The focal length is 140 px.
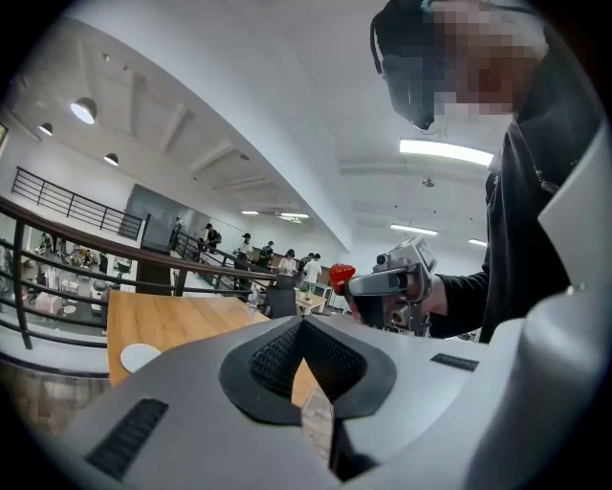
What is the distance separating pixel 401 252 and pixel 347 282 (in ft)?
0.395

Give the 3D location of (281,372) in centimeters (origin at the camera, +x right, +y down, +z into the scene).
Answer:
(-1.6, 8.2, 7.7)

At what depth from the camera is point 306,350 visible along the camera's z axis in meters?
0.094

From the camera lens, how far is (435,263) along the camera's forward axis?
206mm

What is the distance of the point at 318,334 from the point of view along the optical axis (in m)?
0.085

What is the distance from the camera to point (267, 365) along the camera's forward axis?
2.66 inches

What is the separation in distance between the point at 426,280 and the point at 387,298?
6.8 cm

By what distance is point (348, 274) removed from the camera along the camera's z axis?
0.187 m

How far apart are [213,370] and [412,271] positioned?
9.97 inches

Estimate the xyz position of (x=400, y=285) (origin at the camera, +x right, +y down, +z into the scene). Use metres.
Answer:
(0.140, 0.056, 0.189)

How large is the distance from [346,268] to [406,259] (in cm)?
10.9

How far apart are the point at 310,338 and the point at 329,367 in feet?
0.079

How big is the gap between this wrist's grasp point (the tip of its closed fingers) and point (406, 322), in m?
0.191

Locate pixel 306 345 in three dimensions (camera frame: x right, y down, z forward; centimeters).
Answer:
(0.0, 7.1, 9.4)

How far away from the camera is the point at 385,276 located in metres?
0.180

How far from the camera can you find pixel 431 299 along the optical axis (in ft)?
0.650

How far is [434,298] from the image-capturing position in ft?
0.651

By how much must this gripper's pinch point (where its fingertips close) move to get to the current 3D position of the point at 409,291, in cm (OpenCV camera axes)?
(15.4, 1.5, 8.3)

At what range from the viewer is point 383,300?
20.6 centimetres
